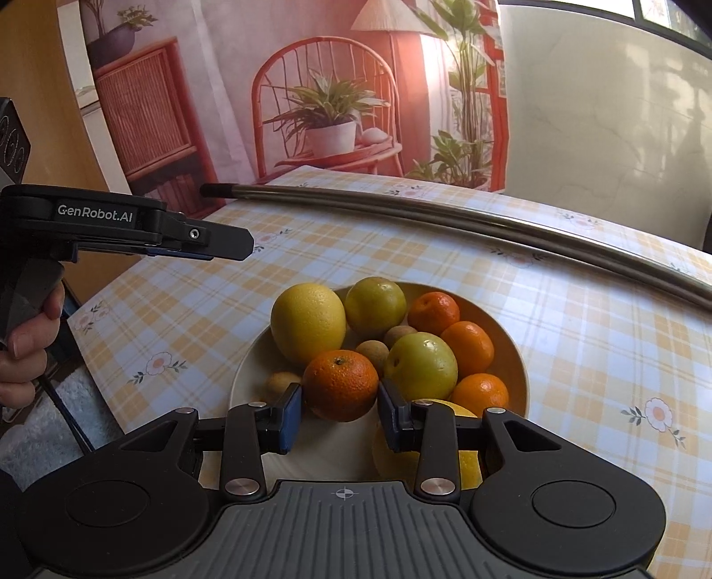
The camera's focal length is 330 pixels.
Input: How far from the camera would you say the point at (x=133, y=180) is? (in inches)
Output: 24.6 in
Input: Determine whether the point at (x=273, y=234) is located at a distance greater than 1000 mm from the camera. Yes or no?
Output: No
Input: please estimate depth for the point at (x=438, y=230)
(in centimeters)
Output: 39.1 cm
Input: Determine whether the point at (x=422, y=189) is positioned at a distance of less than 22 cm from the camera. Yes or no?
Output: No
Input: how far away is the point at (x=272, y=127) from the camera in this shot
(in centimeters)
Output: 71.7 cm
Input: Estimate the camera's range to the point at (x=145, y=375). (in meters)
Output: 0.279 m
